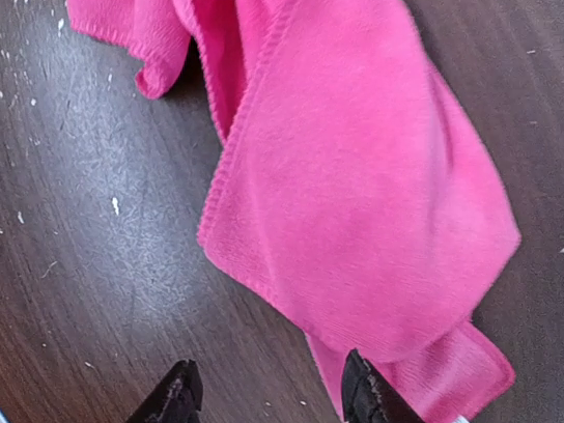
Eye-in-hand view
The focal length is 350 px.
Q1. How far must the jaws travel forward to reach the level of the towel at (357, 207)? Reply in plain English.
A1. The towel at (357, 207) lies ahead of the gripper tips, along the gripper axis, by 5 centimeters.

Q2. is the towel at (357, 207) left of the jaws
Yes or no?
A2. no

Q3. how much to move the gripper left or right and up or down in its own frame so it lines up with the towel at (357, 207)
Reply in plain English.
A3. In the end effector's frame, pointing the fingers straight at the towel at (357, 207) calls for a shift of 3 centimeters right and 3 centimeters up.

